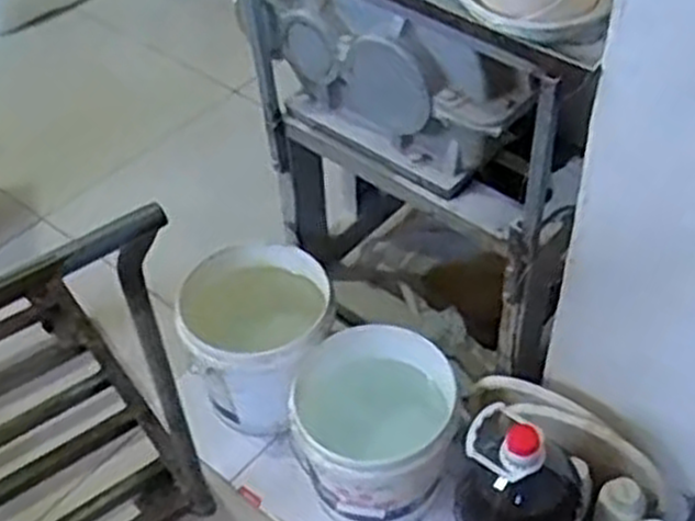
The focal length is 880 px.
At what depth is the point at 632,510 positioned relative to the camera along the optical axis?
133.3cm

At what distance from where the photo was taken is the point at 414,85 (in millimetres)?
1219

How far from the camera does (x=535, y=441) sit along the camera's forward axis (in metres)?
1.157

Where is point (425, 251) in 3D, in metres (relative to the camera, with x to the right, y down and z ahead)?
(0.177, -0.020, 1.986)

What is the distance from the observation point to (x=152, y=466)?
57.66 inches

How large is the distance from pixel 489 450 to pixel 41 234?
47.90 inches

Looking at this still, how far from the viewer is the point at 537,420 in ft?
4.370

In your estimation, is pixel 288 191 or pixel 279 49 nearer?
pixel 279 49

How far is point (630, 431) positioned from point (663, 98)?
645 millimetres

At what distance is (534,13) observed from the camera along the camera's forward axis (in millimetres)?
964

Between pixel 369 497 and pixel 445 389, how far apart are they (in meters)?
0.229

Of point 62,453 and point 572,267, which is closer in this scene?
point 572,267

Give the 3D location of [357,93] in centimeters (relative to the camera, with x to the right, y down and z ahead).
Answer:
(1.5, -25.2, 132.3)

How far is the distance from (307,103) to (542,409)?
0.605 metres

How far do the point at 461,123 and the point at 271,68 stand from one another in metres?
0.349

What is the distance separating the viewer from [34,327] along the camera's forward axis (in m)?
1.738

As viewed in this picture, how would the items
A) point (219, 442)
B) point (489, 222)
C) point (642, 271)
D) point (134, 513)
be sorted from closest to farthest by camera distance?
point (642, 271)
point (489, 222)
point (134, 513)
point (219, 442)

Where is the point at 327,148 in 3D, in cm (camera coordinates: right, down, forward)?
(-3.1, -18.3, 143.8)

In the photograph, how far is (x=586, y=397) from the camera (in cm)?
137.6

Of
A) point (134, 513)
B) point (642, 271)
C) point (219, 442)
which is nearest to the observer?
point (642, 271)

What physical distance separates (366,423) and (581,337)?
0.488 m

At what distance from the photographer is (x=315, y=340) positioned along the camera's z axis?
4.937 ft

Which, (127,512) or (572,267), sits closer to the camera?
(572,267)
